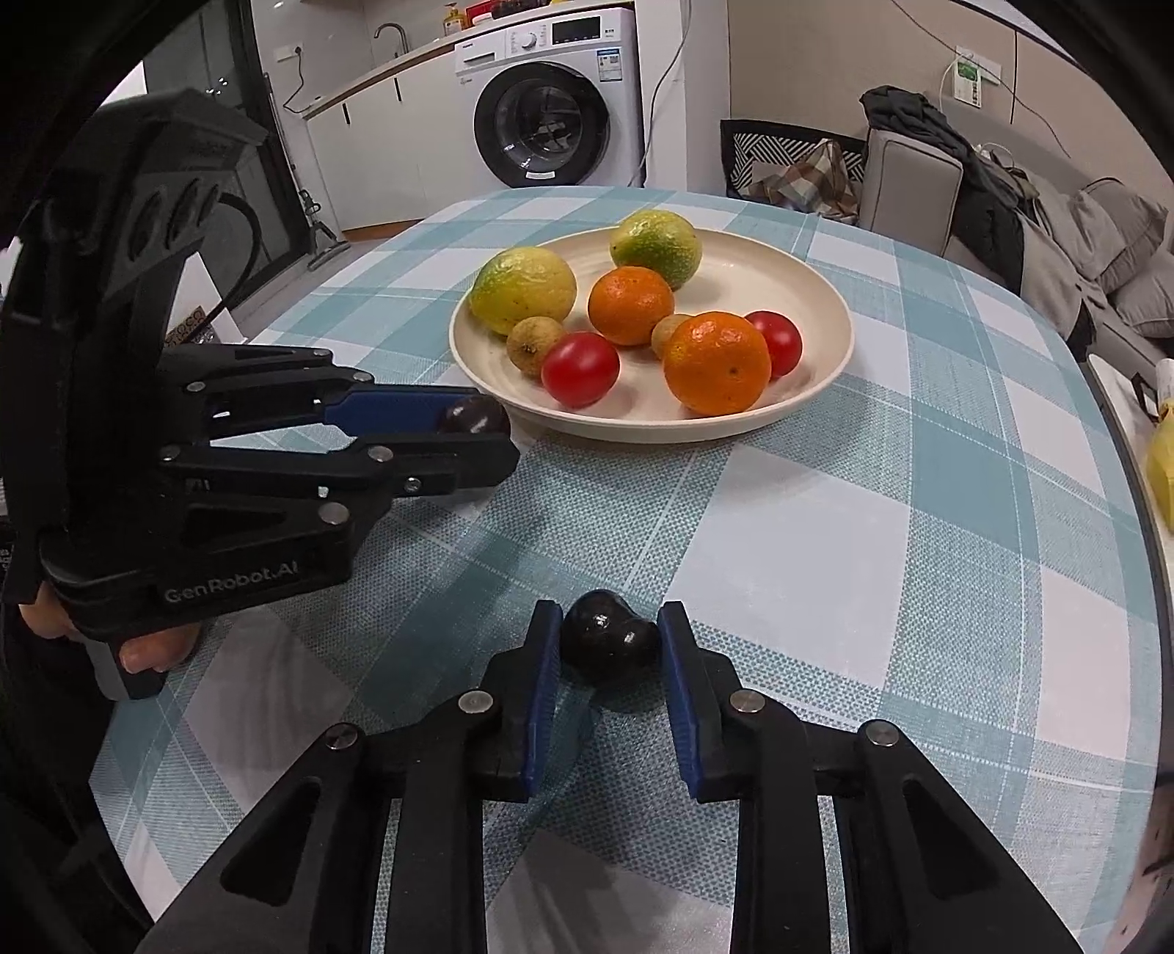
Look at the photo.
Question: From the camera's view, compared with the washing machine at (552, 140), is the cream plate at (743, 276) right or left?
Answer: Right.

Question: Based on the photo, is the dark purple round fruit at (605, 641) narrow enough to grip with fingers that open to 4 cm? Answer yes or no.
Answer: Yes.

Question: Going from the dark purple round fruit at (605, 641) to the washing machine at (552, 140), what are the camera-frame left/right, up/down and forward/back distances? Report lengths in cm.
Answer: 18.8 cm to the left, 125.8 cm up and 100.1 cm forward.

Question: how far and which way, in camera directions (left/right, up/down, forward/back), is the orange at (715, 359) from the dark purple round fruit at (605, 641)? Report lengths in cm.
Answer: 3.8 cm to the right, 8.6 cm up and 3.7 cm forward.

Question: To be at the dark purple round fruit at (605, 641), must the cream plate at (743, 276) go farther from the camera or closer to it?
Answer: Closer.

